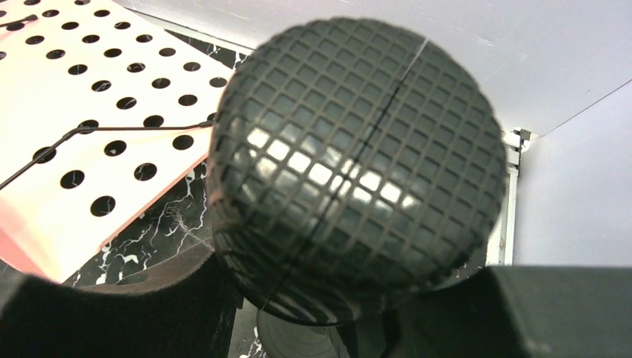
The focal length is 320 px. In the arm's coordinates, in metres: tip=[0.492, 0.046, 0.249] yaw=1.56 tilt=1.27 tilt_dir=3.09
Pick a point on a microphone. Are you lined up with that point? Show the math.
Microphone: pixel (356, 175)
Going straight down, the gripper lands at: (299, 220)
Offset right in the picture ≈ 0.004 m
Offset up in the picture ≈ -0.016 m (measured parallel to the ground, though from here the point appears above the landing spot)
Picture right, in the arm's axes = (cos(yaw), sin(yaw)) = (cos(1.56), sin(1.56)) = (0.011, 1.000)
Picture up, in the arm's axes = (-sin(yaw), cos(yaw)) = (-1.000, 0.011)
Move = offset right × picture right + offset up × picture up = 0.004 × (0.011, 1.000) + (-0.016) × (-1.000, 0.011) = (0.016, 0.004) m
Target = tip + move = (0.492, 0.046) + (0.016, 0.004) = (0.508, 0.050) m
Distance to move = √(0.016² + 0.004²) = 0.016 m
Lined up (within 0.02 m)? 0.016 < 0.02, so yes
